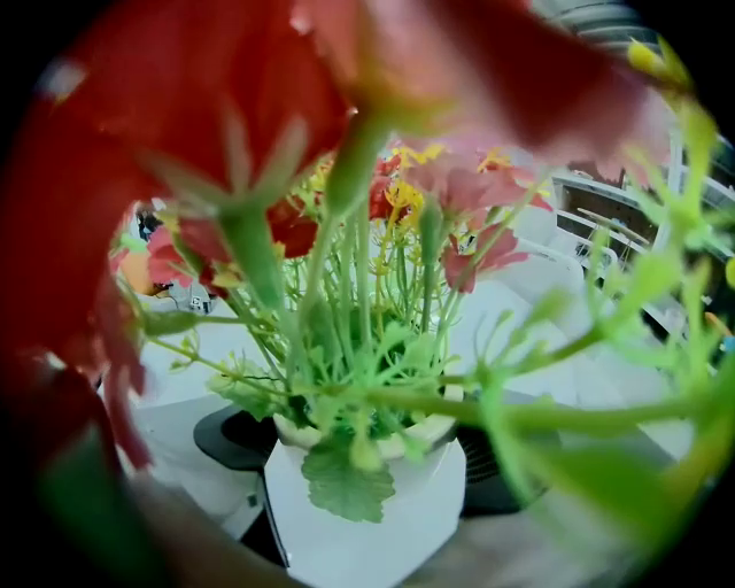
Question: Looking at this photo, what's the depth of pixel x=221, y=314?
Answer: It's about 1.04 metres away.

